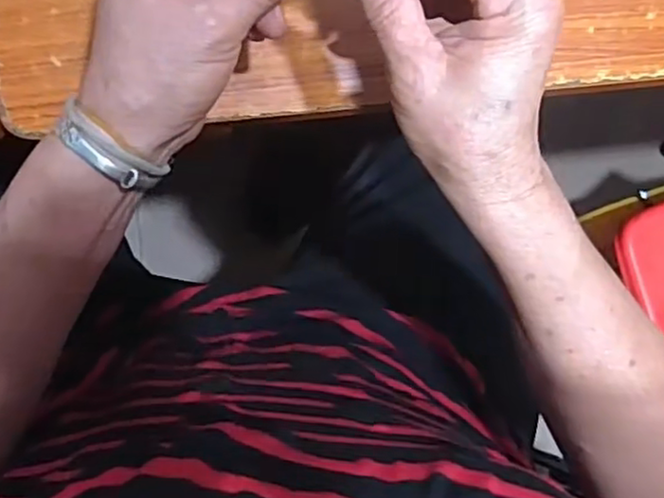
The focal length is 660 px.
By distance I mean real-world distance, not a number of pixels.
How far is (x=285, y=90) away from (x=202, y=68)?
10.1cm

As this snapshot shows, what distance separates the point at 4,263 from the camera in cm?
27.0

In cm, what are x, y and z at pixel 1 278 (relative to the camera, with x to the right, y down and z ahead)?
(-13.4, 1.0, 27.2)

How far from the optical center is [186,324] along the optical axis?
1.510 feet

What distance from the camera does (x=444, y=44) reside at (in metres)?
0.253

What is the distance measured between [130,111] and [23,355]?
0.389 ft

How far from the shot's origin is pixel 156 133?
0.272 meters

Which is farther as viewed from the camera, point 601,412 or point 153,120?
point 601,412

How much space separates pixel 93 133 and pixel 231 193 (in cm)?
64.7

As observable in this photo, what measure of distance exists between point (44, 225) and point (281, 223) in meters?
0.648

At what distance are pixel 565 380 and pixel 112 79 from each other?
9.63 inches

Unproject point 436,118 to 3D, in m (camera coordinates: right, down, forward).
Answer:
(0.041, -0.053, 0.259)

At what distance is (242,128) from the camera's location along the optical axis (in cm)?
88.1

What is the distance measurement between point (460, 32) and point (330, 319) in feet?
0.808

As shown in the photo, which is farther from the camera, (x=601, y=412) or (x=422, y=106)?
(x=601, y=412)

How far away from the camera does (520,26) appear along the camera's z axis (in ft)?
0.783

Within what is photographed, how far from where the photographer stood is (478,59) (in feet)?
0.805

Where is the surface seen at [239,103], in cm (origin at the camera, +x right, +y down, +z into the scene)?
(-5.1, -8.1, 35.3)

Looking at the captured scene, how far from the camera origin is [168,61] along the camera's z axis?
0.254 m

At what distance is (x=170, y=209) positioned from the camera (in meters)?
0.909
